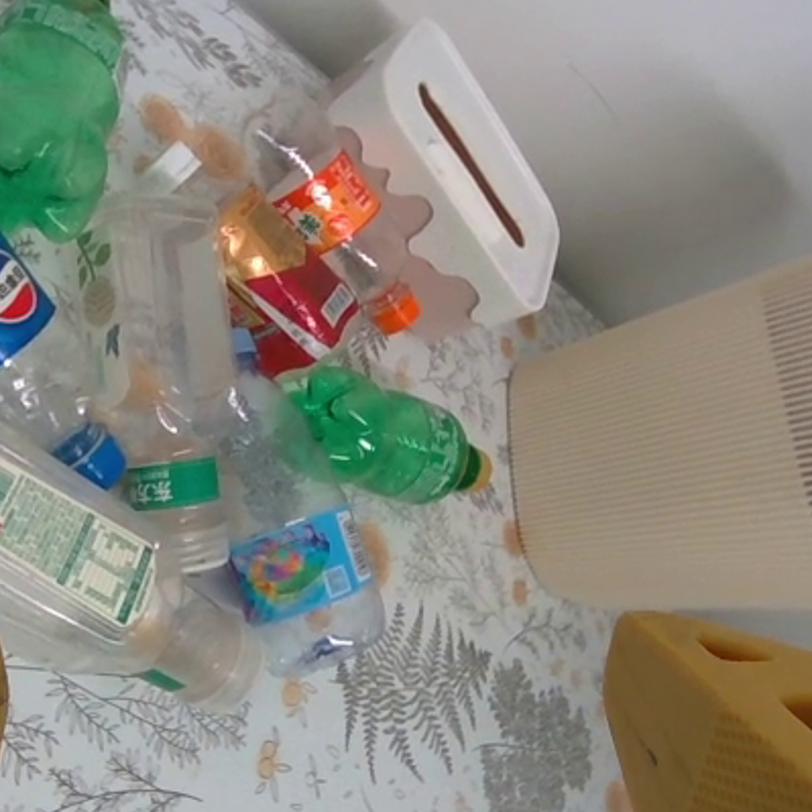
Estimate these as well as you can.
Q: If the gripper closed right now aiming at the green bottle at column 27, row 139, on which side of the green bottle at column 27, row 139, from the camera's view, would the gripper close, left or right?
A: Right
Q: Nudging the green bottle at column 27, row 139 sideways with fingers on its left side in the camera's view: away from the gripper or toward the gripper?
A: Toward the gripper
